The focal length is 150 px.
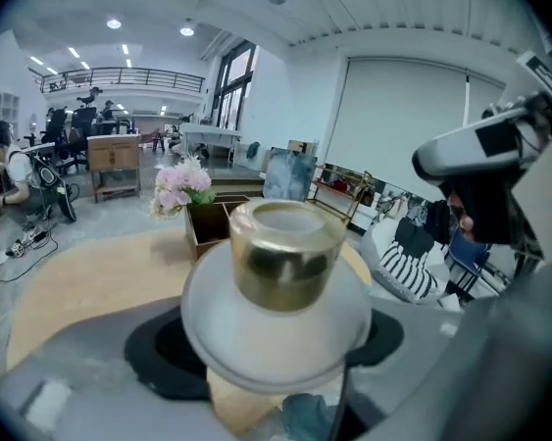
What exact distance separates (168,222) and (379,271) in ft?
5.831

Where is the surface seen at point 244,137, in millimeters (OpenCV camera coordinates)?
(-700, -1905, 3066)

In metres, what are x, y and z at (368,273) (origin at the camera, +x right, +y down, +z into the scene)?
(0.287, 0.166, 0.412)

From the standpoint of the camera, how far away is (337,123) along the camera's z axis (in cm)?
181.9

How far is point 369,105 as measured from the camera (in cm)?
146.4

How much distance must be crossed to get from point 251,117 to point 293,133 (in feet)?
4.323

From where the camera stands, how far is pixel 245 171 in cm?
261.5

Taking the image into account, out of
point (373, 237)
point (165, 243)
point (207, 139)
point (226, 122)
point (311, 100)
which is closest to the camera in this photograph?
point (165, 243)

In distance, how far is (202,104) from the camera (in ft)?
13.789

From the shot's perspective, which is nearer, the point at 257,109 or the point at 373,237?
the point at 373,237

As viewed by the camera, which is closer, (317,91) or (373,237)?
(373,237)

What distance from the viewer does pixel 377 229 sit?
1.234 meters

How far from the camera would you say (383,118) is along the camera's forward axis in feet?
4.604

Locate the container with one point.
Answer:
[286, 256]

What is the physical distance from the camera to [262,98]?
2458 mm

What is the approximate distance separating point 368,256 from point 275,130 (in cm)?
243.7

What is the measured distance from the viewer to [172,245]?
33.3 cm

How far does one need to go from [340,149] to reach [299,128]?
0.720 metres
